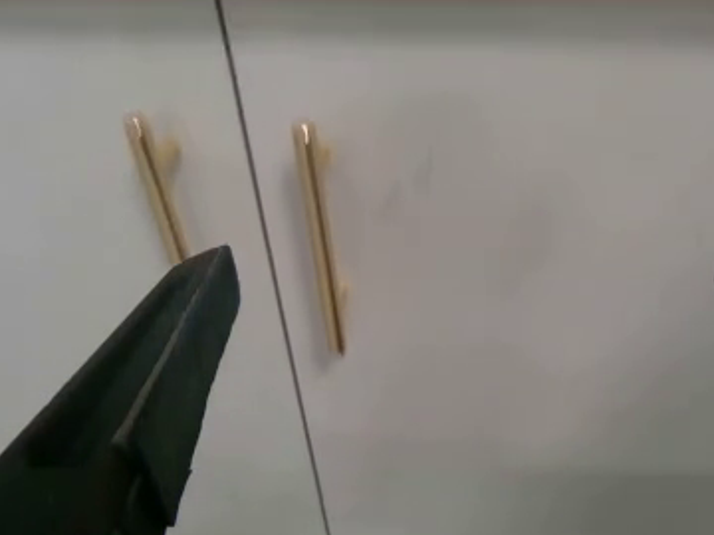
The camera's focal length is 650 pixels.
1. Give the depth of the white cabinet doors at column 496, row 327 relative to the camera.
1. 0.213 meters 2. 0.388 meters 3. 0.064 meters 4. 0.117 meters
2
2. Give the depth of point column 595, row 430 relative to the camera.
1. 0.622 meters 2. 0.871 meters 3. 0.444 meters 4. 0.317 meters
3
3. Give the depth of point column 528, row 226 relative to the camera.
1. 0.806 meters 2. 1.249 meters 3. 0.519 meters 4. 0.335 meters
4
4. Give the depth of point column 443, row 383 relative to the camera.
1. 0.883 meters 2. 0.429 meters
2
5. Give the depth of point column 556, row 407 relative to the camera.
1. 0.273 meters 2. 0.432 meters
2
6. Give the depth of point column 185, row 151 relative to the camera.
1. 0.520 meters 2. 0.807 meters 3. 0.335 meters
3
